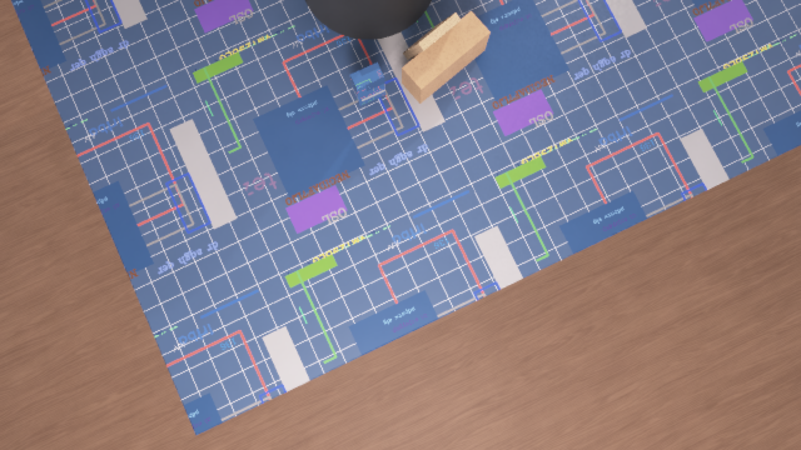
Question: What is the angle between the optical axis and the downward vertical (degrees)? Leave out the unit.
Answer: 7

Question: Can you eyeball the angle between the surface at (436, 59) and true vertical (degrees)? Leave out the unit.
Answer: 90

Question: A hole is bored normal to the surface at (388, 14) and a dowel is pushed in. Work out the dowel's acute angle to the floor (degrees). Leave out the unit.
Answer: 1

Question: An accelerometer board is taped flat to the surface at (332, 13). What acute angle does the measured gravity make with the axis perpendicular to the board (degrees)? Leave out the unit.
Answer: 88

